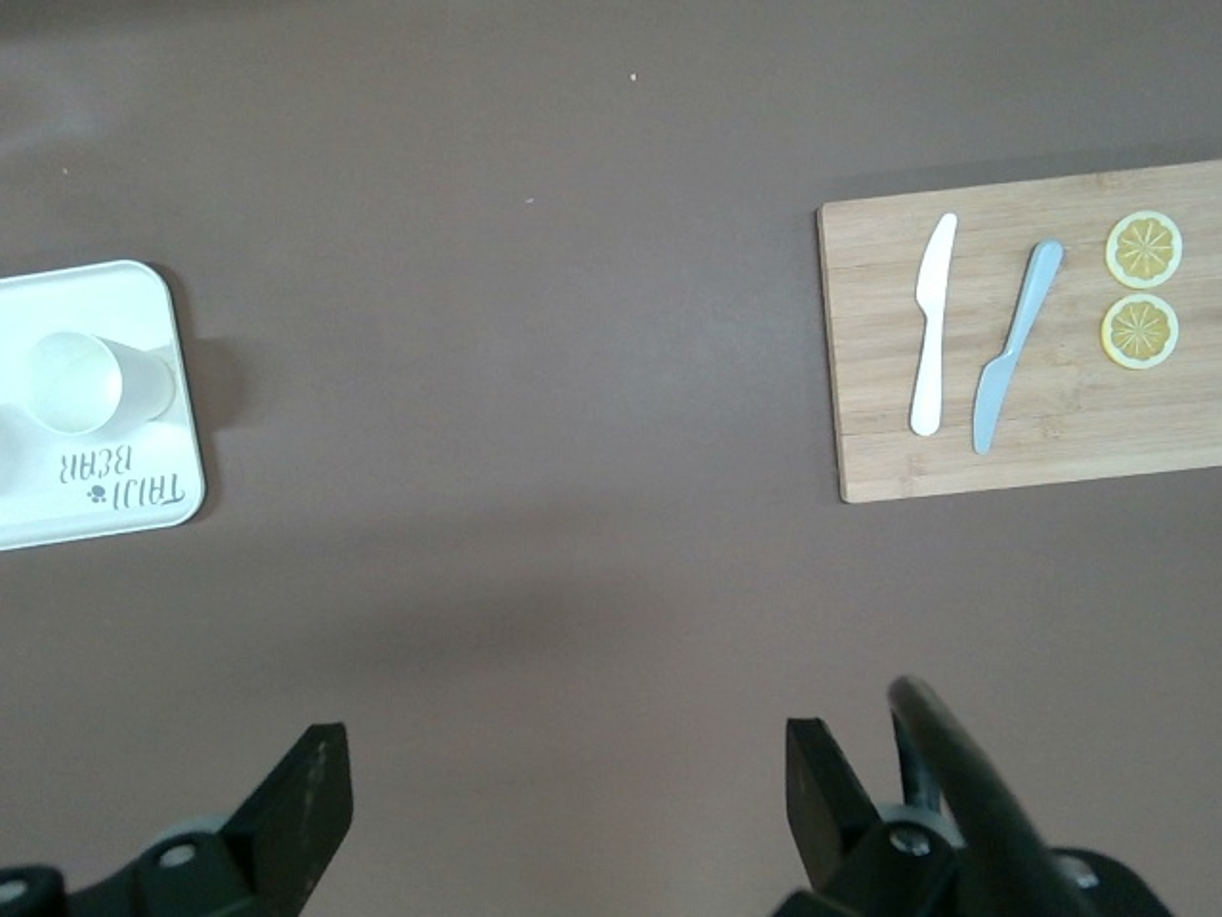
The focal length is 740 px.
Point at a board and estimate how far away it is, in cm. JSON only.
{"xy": [1083, 419], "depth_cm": 58.2}
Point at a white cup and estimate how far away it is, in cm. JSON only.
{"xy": [90, 383], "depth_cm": 61.0}
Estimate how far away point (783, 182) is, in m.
0.588
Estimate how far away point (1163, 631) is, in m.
0.606
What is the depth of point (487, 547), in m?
0.615
